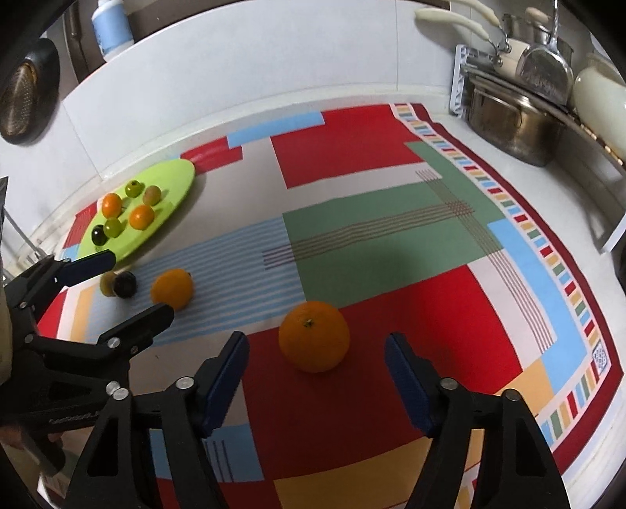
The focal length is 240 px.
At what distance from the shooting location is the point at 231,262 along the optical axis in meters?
0.19

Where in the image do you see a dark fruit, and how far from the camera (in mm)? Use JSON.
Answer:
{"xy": [125, 285], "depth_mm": 173}

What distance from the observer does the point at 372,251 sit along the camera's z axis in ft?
0.61

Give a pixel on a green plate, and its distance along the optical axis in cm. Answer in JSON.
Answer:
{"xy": [176, 176], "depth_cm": 28.1}

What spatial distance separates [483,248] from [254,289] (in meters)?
0.20

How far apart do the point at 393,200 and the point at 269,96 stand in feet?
0.89

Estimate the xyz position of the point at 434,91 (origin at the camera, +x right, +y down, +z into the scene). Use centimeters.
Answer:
(23.0, -34.8, 33.6)

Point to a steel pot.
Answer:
(513, 118)

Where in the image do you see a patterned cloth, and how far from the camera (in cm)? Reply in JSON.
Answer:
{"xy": [352, 157], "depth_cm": 26.9}

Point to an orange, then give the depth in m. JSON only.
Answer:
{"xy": [172, 288], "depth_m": 0.155}

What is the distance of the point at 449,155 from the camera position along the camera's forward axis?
10.43 inches

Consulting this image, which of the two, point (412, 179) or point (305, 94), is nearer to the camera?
point (412, 179)

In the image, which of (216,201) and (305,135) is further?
(305,135)

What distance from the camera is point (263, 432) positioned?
117 mm

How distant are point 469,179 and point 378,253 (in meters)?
0.17

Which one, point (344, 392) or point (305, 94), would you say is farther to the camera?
point (305, 94)

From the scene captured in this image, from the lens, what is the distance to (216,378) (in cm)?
7.3

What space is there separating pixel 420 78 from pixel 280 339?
489mm

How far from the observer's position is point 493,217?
0.641ft

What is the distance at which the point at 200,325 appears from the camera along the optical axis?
0.16 metres

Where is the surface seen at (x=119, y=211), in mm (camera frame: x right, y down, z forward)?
(-294, -86, 263)

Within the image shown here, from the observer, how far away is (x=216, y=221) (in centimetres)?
22.7
